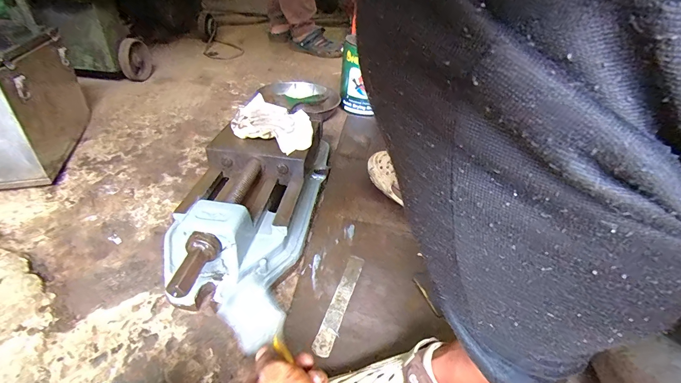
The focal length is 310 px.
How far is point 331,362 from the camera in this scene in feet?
1.27

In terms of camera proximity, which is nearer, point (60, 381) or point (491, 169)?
point (491, 169)

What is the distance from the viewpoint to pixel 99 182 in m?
0.68

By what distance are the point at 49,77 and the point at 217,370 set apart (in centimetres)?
78.7

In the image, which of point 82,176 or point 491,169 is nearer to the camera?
point 491,169

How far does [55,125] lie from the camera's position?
78.6 centimetres

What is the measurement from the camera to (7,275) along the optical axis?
45.1 centimetres

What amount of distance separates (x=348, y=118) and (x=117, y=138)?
2.095ft

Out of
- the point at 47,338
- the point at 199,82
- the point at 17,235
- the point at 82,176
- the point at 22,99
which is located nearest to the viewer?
the point at 47,338

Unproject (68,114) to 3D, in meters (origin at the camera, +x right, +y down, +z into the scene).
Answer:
(-0.702, -0.198, 0.814)

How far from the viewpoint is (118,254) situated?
0.52 metres

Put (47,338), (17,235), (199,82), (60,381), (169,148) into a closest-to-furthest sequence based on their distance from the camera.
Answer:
(60,381), (47,338), (17,235), (169,148), (199,82)

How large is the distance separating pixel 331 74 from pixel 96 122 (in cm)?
84.0

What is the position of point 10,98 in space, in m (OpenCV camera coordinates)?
(-0.616, -0.174, 0.588)

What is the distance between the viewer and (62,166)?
27.71 inches

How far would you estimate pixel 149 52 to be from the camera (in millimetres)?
1181

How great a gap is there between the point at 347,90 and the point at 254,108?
0.41 meters

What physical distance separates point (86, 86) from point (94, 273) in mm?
979

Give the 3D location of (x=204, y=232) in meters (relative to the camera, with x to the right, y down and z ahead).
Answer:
(-0.171, 0.051, 0.396)

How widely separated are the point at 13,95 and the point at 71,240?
309 mm

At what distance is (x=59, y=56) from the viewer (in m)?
0.77

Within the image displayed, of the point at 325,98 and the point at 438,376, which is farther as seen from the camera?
the point at 325,98

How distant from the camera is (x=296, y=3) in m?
1.42
